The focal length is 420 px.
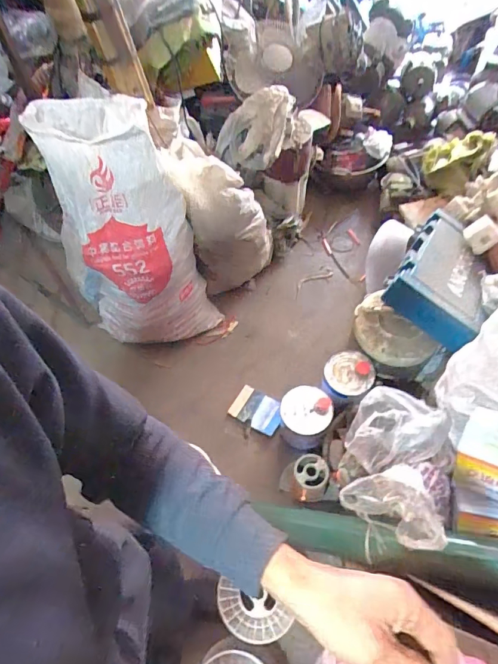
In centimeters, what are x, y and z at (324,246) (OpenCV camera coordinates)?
(37.1, -42.0, 207.1)

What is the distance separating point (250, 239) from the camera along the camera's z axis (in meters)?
1.761

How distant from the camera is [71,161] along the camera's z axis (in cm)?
125.9

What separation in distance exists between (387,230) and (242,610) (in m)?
1.391

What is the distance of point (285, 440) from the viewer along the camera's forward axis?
1497 mm

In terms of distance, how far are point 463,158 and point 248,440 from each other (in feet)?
4.641

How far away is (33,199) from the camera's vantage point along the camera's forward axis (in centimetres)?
219.0

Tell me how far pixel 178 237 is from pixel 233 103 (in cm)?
100.0

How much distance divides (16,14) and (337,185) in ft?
5.006

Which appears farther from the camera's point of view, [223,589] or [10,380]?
[223,589]

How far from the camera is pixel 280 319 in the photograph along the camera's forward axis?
1.869 m

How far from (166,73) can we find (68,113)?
0.496 m

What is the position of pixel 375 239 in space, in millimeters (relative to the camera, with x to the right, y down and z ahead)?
(524, -384, 1744)

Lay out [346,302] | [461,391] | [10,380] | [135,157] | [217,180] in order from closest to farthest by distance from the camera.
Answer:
[10,380]
[461,391]
[135,157]
[217,180]
[346,302]

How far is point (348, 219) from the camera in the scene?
2.055 m

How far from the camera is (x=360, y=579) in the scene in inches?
13.20

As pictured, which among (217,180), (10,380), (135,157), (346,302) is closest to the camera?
(10,380)

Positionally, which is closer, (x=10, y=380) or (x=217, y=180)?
(x=10, y=380)

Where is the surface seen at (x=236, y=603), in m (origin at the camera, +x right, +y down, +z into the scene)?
(-0.033, 0.696, 1.080)

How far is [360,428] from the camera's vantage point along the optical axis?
3.569 feet

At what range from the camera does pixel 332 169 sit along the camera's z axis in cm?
224.4

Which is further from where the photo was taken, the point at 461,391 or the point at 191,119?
the point at 191,119

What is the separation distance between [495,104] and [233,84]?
1.282 metres
